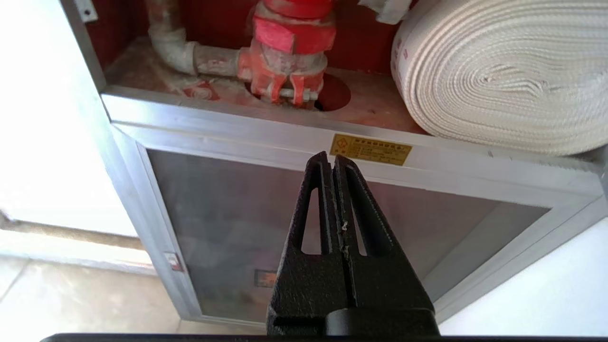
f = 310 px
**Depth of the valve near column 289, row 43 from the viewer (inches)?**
Approximately 12.9 inches.

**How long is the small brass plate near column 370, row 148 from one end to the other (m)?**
I'd guess 0.096 meters.

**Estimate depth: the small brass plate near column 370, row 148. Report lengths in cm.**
It's 37.0 centimeters away.

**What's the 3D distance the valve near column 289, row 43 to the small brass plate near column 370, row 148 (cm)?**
Looks like 15.2 centimeters.

